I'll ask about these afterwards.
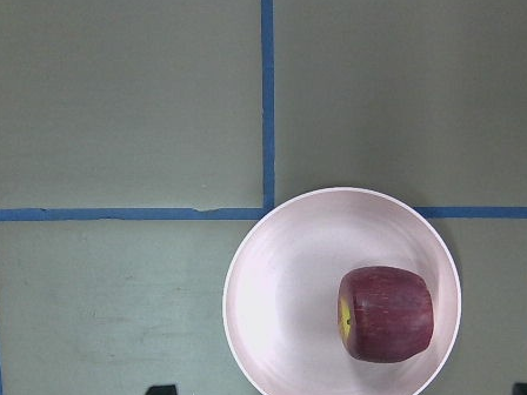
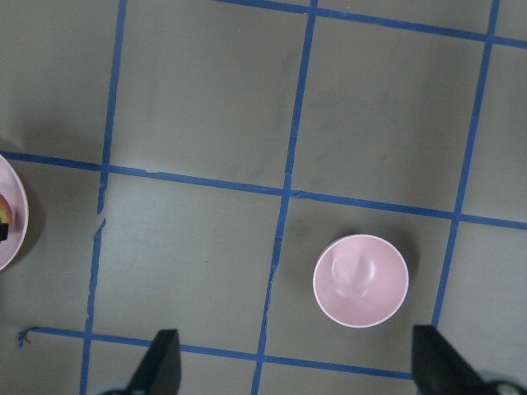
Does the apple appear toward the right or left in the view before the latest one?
right
